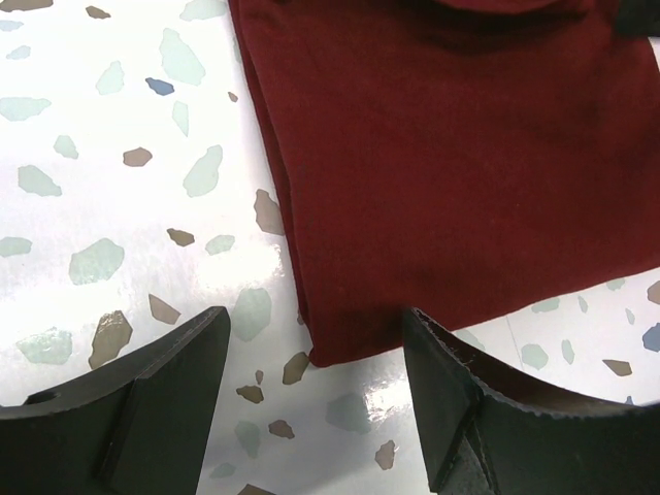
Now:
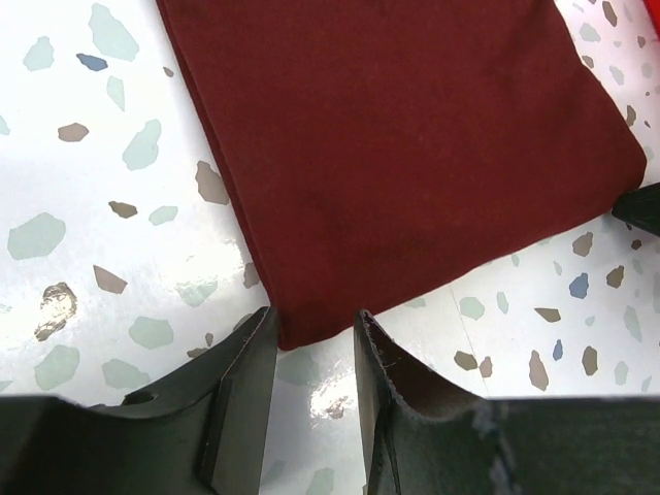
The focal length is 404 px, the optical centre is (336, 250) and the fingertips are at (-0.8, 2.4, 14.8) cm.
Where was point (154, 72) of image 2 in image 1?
[218, 97]
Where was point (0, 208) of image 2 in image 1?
[64, 232]
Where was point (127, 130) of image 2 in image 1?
[189, 155]
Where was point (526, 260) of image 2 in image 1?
[595, 306]
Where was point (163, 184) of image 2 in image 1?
[221, 212]
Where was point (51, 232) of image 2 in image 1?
[110, 258]
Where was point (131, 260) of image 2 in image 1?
[185, 290]
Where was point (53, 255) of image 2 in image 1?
[110, 281]
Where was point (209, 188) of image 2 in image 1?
[267, 218]
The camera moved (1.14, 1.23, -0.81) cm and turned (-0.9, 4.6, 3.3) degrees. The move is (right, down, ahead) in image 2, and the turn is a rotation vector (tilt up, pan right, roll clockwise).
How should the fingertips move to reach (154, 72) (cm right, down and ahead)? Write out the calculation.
Match in image 1: (218, 97)
Lens distortion: small
Corrected for the turn = (218, 97) rotated by (0.9, -4.6, -3.3) degrees = (172, 93)
Disparity in y = 93 - 72 = 21 px
Pixels from centre = 93 - 250 = -157 px
Depth = (focal length * move down - pixels from centre * move ahead) / disparity = (404 * 1.23 - (-157) * (-0.81)) / 21 = (496.92 - 127.17) / 21 = 369.75 / 21 = 17.6 cm
Right of the camera ~ -8.1 cm
Down from the camera ~ -7.9 cm
Offset = (right, down, depth) - fingertips = (-8.1, -7.9, 17.6) - (-0.8, 2.4, 14.8) = (-7.3, -10.3, 2.8) cm
Between the fingers? no
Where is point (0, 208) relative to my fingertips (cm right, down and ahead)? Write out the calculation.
Match in image 1: (64, 232)
Lens distortion: small
Corrected for the turn = (64, 232) rotated by (0.9, -4.6, -3.3) degrees = (13, 242)
Disparity in y = 242 - 208 = 34 px
Pixels from centre = 242 - 250 = -8 px
Depth = (focal length * move down - pixels from centre * move ahead) / disparity = (404 * 1.23 - (-8) * (-0.81)) / 34 = (496.92 - 6.48) / 34 = 490.44 / 34 = 14.4 cm
Right of the camera ~ -12.2 cm
Down from the camera ~ -1.5 cm
Offset = (right, down, depth) - fingertips = (-12.2, -1.5, 14.4) - (-0.8, 2.4, 14.8) = (-11.4, -3.9, -0.4) cm
Between the fingers? no
